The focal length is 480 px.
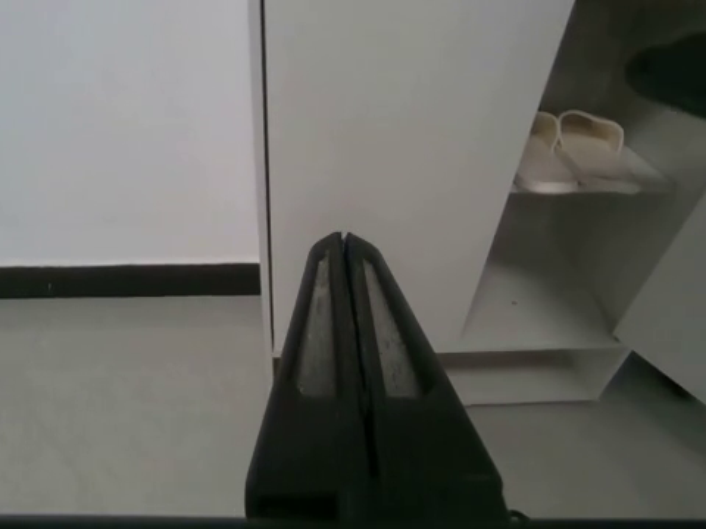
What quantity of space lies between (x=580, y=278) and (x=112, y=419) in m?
0.623

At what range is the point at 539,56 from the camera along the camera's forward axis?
34.4cm

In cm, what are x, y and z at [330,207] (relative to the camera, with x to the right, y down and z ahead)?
(-1.9, -4.6, 39.3)

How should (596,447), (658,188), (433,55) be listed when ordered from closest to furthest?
1. (433,55)
2. (658,188)
3. (596,447)

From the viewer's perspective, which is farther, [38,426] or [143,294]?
[143,294]

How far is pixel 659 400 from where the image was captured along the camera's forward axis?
0.684m

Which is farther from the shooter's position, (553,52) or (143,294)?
(143,294)

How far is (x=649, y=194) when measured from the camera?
548mm

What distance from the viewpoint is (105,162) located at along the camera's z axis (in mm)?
583

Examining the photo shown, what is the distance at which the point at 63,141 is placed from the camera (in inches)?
21.99

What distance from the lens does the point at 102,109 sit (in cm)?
54.3

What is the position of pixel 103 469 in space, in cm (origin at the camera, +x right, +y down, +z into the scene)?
(-28.2, 23.3, 51.6)

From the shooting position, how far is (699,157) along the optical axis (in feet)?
1.595

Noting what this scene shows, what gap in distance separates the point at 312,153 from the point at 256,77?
7.0cm

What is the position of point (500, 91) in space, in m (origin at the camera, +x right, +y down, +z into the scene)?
(0.104, -0.123, 0.356)

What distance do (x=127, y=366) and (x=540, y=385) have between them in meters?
0.545

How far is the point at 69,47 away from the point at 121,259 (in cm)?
29.0

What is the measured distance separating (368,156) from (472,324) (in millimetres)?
289

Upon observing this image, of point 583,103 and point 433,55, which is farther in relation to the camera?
point 583,103

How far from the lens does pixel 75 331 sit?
0.653 metres

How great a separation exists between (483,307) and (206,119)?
0.405 meters

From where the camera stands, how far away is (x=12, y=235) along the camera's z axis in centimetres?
62.7

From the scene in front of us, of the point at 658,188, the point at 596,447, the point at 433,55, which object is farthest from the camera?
the point at 596,447
